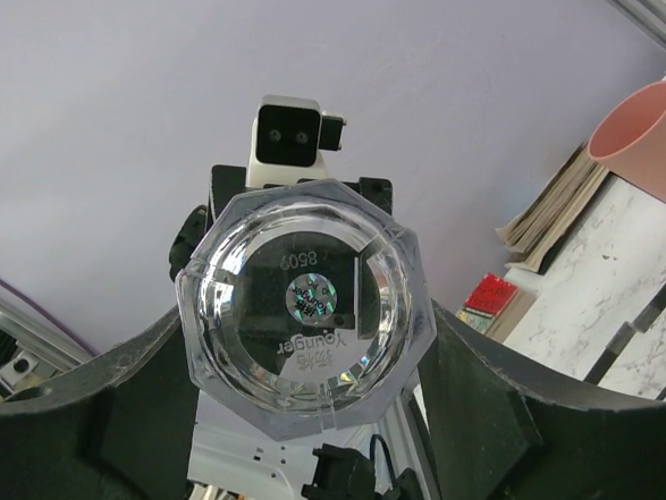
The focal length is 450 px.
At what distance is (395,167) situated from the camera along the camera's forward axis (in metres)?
0.74

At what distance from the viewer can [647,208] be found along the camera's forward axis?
52.5 centimetres

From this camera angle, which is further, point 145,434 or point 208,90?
point 208,90

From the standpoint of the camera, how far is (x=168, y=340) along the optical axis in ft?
0.34

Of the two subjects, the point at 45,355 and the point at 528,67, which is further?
the point at 45,355

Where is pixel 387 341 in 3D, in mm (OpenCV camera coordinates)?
(14, 23, 112)

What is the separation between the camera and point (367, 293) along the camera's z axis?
0.374 feet

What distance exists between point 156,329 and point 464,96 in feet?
2.33

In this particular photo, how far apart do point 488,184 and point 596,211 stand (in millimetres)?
181

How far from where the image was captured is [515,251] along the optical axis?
2.356ft

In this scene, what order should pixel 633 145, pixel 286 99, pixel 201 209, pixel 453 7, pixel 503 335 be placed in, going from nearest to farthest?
pixel 286 99
pixel 201 209
pixel 633 145
pixel 503 335
pixel 453 7

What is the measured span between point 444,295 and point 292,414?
70.5cm

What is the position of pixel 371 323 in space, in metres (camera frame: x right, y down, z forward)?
(0.010, 0.019, 0.113)

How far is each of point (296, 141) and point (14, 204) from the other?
2.213ft

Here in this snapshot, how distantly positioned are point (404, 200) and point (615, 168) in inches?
14.07

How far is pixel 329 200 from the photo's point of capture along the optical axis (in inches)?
4.47

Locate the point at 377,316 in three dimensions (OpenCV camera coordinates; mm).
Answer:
(11, 17, 113)

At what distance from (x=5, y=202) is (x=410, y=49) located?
719mm

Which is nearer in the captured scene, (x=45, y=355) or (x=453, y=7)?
(x=453, y=7)

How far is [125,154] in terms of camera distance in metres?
0.72

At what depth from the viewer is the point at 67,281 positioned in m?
0.76

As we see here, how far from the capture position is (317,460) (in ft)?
1.67

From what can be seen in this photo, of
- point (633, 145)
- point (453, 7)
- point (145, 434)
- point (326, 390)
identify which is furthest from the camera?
point (453, 7)
